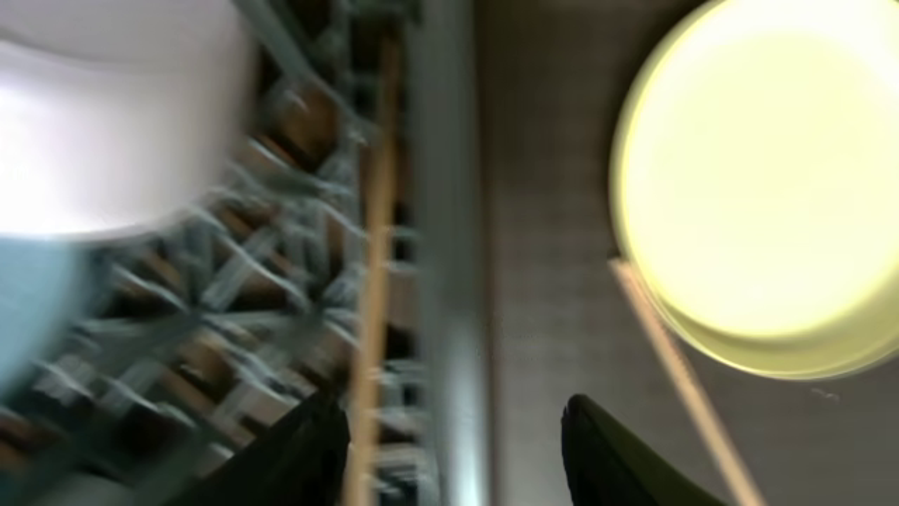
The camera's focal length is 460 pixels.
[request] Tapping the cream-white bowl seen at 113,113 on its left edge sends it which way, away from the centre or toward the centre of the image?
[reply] Toward the centre
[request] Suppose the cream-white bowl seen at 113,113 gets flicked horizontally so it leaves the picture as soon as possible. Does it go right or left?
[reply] Left
